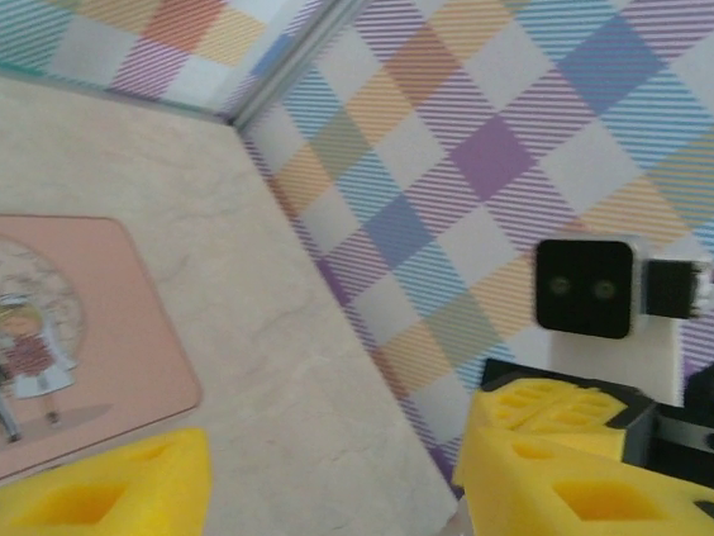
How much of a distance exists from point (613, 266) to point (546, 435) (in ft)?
0.29

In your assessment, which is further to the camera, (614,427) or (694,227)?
(694,227)

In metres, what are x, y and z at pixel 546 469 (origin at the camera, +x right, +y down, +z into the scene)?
(0.027, 0.029, 0.073)

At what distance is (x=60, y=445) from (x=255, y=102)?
2.279ft

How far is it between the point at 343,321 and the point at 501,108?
374 millimetres

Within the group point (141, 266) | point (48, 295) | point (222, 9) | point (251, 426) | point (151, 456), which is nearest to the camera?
point (151, 456)

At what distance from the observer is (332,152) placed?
0.82 metres

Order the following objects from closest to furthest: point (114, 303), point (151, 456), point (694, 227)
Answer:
point (151, 456) < point (114, 303) < point (694, 227)

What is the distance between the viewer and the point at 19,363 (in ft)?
0.94

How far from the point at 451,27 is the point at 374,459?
0.60m

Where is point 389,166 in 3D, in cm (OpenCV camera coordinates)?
(4.9, -15.7, 77.5)

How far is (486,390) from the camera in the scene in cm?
18.8

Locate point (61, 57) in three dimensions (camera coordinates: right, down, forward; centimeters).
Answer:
(-36.0, -25.6, 58.1)

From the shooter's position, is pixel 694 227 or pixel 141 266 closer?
pixel 141 266

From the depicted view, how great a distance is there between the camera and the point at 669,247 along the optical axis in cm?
61.0

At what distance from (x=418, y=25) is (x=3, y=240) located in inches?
24.66

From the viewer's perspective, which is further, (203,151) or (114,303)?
(203,151)

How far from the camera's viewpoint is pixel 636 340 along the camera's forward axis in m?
0.21

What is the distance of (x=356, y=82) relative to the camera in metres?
0.79

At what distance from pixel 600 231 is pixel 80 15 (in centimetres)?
68.1

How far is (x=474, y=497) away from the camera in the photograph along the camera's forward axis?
90 mm

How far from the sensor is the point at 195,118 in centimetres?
76.7

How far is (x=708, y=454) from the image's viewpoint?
18.5 centimetres
